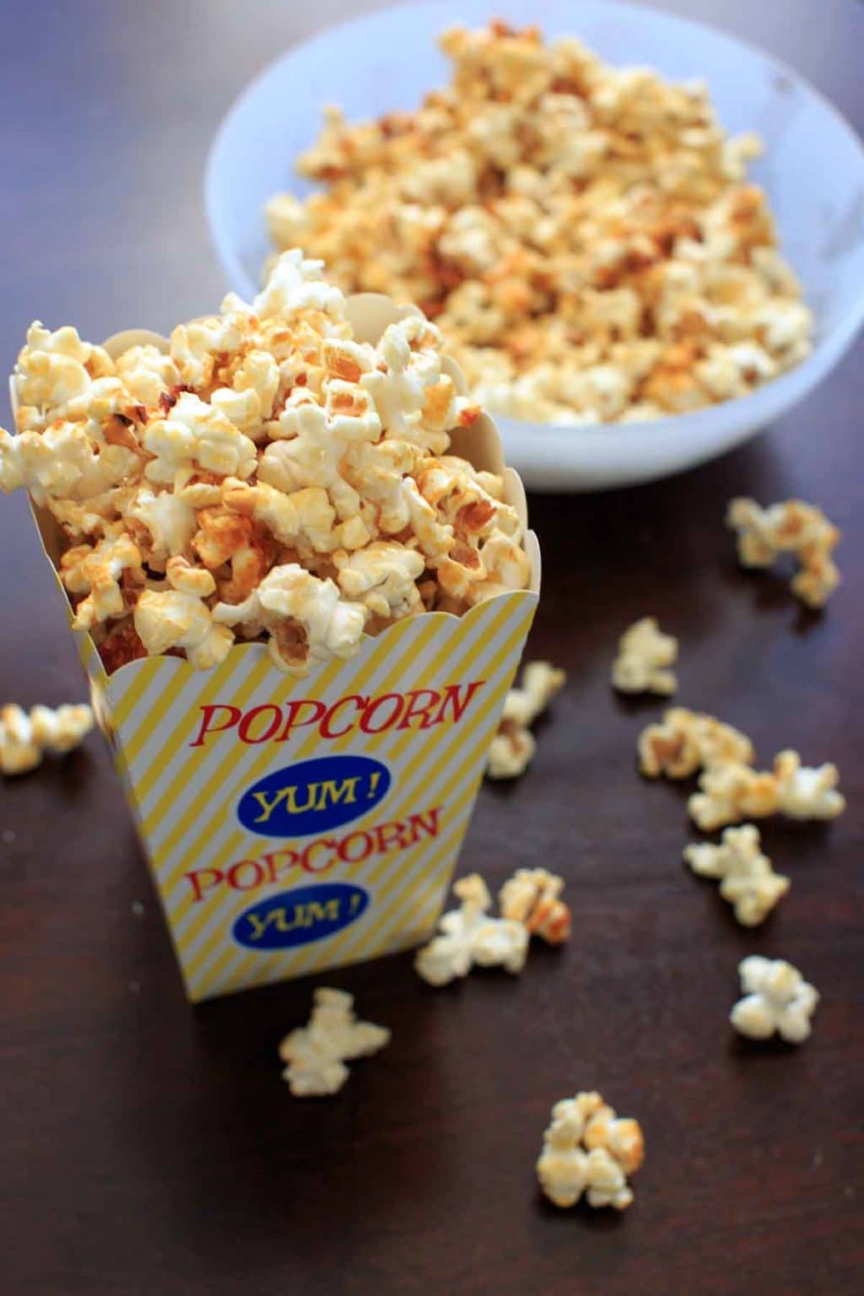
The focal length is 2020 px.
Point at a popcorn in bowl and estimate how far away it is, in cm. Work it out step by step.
Location: (563, 232)
Edges: (321, 139), (811, 329)
Apparent size = √((811 − 321)² + (329 − 139)²) = 526 px
True size ≈ 16.2 cm
Depth = focal length × true size ÷ apparent size = 2020 × 16.2 ÷ 526 = 62.2 cm
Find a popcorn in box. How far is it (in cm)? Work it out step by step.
Location: (306, 757)
Edges: (213, 996), (445, 363)
Apparent size = √((445 − 213)² + (996 − 363)²) = 674 px
True size ≈ 14.3 cm
Depth = focal length × true size ÷ apparent size = 2020 × 14.3 ÷ 674 = 42.9 cm
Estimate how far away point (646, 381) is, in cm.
59.4
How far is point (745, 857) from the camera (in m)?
0.520
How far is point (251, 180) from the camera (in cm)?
63.2
